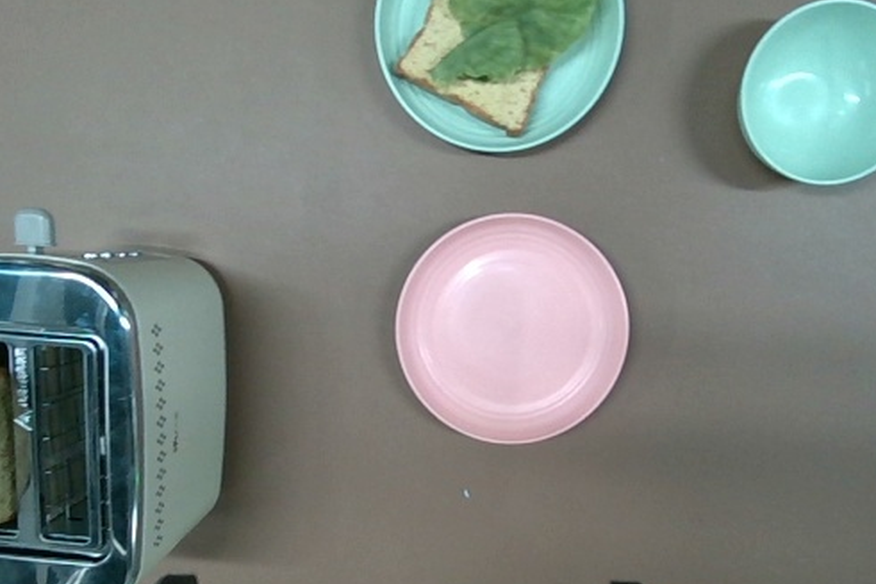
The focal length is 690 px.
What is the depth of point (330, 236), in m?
0.61
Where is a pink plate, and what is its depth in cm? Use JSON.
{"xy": [511, 329], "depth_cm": 61.1}
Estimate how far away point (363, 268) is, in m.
0.61
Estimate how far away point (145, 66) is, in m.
0.59
